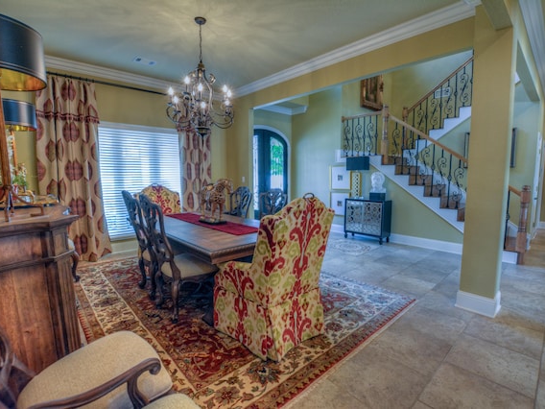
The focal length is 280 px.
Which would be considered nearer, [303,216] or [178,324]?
[303,216]

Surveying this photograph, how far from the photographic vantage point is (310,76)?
422cm

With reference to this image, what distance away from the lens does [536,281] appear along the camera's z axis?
3389 mm

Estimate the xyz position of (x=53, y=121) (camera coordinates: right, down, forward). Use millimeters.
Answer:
(-3091, -1173, 4018)

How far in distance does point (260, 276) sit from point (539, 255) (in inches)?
206

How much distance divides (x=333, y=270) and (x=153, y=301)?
228 centimetres

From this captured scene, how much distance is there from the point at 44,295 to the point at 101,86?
13.9 ft

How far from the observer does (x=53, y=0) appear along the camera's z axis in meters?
2.71

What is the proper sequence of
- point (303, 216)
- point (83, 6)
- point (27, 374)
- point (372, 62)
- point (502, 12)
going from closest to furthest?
point (27, 374)
point (303, 216)
point (502, 12)
point (83, 6)
point (372, 62)

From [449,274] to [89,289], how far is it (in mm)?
4453

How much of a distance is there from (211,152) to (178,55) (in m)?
2.07

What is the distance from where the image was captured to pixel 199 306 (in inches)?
109

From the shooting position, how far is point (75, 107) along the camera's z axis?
418 cm

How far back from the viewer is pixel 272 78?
479cm

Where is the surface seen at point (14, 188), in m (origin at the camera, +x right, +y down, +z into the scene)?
(-2.31, -0.14, 2.56)

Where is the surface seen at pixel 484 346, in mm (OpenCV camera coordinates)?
(1630, 1088, 2106)

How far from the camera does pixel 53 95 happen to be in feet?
13.2

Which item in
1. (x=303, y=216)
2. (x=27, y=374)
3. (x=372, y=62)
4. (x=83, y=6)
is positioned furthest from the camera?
(x=372, y=62)

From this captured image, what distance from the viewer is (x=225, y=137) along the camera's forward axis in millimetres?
5972

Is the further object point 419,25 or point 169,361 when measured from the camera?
point 419,25

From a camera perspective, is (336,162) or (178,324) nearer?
(178,324)

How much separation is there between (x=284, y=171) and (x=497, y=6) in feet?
18.1

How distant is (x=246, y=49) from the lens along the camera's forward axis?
376 centimetres
